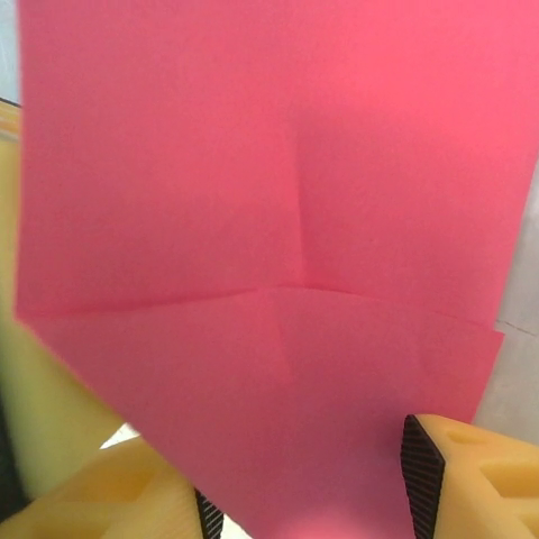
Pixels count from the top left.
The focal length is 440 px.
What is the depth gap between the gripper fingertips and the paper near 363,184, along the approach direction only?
I'd say 2.9 cm.

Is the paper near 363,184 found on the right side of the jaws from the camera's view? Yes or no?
Yes

